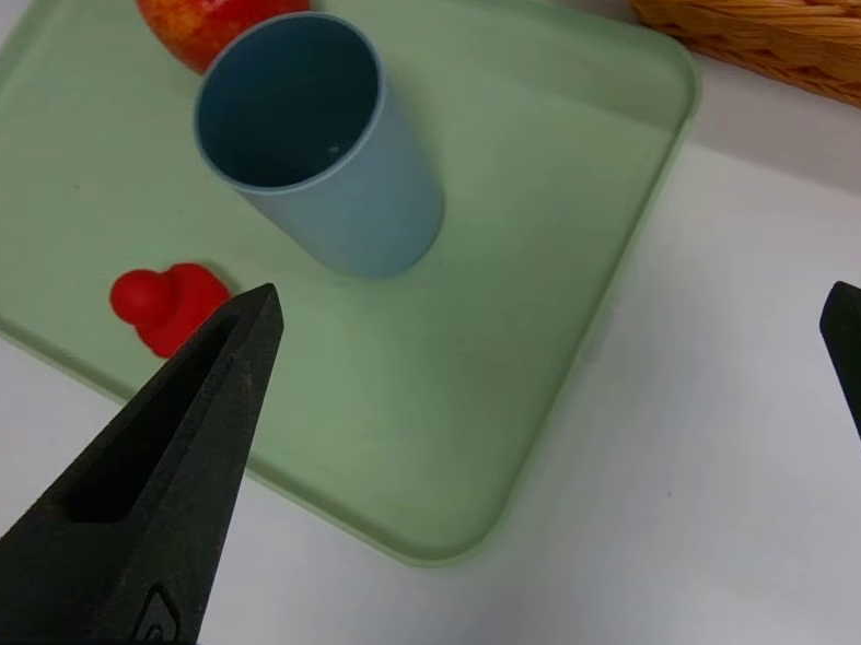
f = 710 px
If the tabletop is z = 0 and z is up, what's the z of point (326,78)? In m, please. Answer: 0.079
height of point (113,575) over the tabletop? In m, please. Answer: 0.243
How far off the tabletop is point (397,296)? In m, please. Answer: 0.000
